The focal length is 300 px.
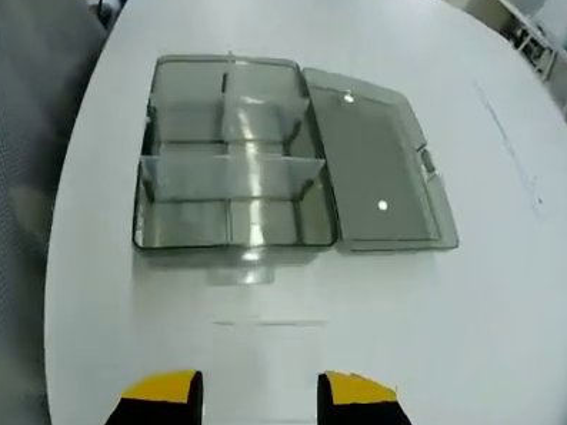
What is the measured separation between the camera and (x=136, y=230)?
14.5 cm

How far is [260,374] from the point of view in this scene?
17.1 cm

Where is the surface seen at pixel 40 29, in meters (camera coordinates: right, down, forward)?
(-0.227, -0.189, 0.180)

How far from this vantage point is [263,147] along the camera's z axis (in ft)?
0.80

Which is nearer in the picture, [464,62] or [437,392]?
[437,392]

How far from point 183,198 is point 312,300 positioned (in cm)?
11.5

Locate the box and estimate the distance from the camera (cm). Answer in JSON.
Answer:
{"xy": [230, 167], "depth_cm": 18.1}

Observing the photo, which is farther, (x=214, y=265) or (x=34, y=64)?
(x=34, y=64)

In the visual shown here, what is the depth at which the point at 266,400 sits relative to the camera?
164mm

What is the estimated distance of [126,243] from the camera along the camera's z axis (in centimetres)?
18.5

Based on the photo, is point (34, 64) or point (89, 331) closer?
point (89, 331)

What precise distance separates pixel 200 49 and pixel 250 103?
102 millimetres

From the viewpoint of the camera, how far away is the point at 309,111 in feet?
0.72

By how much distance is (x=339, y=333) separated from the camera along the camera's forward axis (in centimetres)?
19.5

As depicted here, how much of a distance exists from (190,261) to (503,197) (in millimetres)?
368

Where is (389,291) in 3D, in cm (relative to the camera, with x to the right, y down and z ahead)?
(8.2, 5.9, 21.7)

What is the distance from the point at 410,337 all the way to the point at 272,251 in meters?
0.14

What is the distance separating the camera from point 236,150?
9.26 inches
